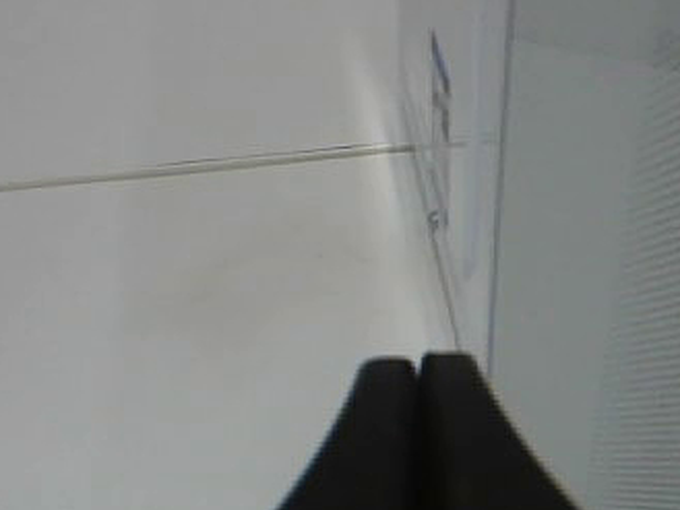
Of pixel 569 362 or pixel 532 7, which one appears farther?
pixel 569 362

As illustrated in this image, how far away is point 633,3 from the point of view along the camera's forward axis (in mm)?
198

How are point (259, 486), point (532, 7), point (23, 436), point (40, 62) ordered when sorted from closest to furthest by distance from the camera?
point (532, 7) → point (259, 486) → point (23, 436) → point (40, 62)

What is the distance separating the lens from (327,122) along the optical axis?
0.558 meters

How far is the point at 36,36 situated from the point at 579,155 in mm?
504

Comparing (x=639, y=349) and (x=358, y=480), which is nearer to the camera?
(x=358, y=480)

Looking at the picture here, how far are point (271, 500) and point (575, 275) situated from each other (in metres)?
0.162

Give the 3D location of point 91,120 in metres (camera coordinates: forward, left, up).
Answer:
(0.576, 0.136, 0.074)

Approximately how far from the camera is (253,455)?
382 millimetres

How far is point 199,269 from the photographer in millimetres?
475

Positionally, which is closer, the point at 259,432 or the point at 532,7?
the point at 532,7

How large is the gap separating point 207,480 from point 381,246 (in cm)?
15.0

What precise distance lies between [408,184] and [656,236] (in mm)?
302

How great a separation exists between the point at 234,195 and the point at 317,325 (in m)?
0.111

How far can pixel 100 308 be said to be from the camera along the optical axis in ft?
1.500

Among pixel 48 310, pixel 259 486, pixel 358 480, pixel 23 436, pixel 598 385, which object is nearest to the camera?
pixel 358 480

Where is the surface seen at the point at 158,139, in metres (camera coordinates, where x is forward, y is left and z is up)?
(0.556, 0.097, 0.062)

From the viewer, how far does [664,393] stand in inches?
9.27

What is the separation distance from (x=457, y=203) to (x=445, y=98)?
44mm

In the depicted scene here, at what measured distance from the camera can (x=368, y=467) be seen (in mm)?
92

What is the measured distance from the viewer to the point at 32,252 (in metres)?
0.494

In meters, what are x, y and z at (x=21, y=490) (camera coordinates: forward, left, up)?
(0.378, 0.113, -0.084)

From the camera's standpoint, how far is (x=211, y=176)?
535 mm
